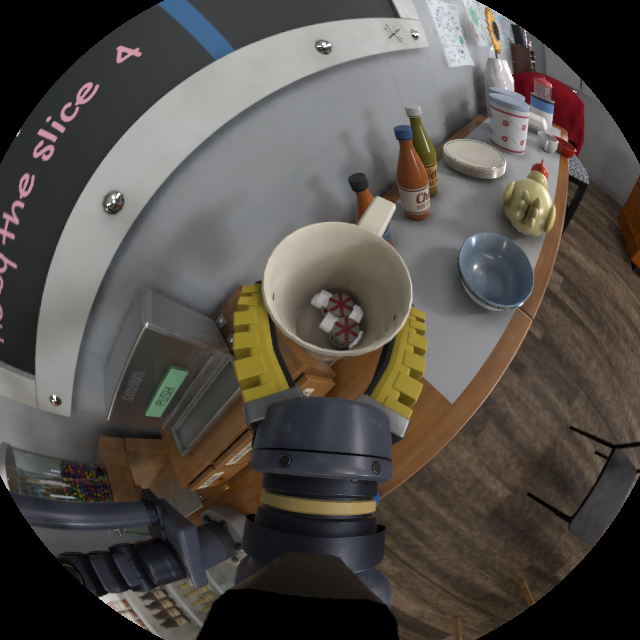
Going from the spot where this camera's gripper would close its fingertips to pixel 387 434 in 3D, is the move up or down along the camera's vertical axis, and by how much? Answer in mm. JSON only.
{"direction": "down", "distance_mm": 39}

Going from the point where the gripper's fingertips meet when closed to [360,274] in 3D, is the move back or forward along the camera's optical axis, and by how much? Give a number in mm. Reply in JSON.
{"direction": "forward", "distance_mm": 30}

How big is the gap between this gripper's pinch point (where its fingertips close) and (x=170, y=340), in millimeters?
215

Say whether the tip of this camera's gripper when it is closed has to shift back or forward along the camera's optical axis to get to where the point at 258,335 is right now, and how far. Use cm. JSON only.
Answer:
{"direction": "back", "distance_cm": 3.1}

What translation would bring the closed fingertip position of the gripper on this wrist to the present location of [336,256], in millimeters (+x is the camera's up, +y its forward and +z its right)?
(42, 23, 4)

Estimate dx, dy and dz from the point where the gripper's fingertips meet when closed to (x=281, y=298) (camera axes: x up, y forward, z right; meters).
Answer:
(0.011, 0.014, -0.032)

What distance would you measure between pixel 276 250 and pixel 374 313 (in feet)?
0.272

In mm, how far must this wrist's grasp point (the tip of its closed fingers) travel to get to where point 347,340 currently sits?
47

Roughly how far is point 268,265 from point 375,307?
0.269ft

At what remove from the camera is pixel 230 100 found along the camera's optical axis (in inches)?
5.79

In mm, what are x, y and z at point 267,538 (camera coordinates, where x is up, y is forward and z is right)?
(-55, 33, -13)

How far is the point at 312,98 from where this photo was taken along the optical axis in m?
0.214

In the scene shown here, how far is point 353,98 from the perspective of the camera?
0.241m

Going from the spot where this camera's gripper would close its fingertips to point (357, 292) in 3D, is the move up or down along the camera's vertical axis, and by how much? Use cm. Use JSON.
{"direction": "up", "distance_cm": 2.0}

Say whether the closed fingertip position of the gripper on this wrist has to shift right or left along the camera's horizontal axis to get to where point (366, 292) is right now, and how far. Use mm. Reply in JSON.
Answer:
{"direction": "right", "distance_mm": 28}

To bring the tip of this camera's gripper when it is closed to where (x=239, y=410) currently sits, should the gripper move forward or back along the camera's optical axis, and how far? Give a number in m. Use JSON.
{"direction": "forward", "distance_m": 0.147}

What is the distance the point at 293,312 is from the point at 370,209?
99mm

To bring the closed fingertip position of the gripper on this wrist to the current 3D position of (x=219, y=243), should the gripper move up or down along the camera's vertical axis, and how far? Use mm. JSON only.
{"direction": "up", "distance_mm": 121}

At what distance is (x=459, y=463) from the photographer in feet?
2.459

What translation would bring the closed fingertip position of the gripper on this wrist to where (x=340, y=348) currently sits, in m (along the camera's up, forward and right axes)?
(-0.026, 0.057, 0.010)
